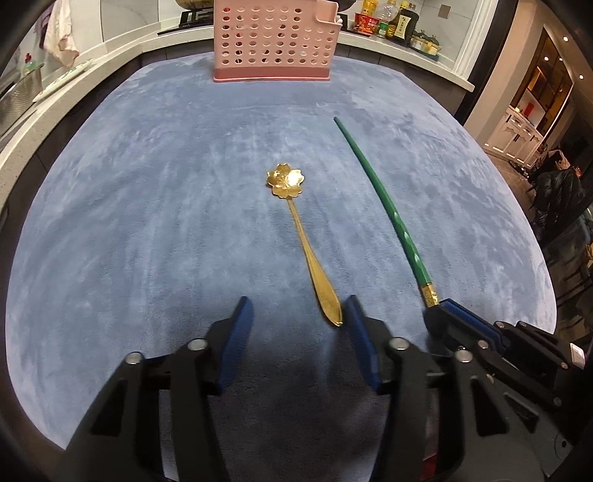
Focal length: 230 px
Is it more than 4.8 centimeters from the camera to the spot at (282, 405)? yes
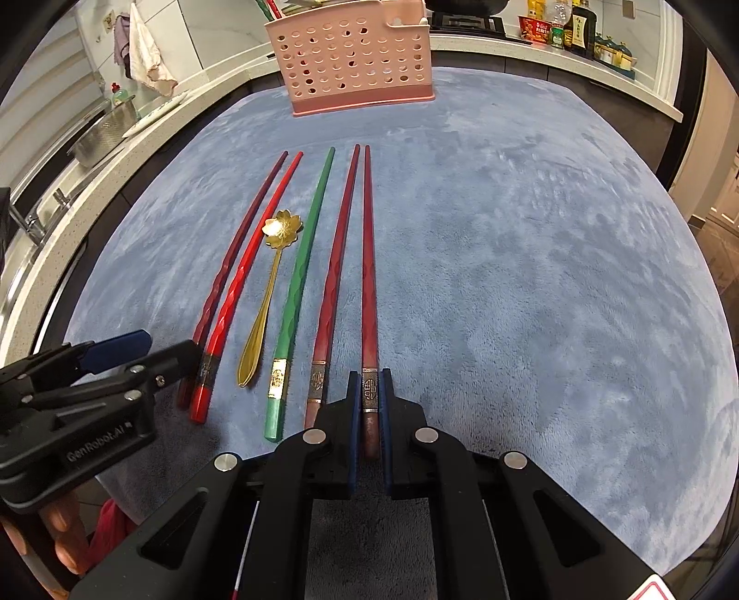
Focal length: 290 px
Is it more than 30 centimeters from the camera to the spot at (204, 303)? no
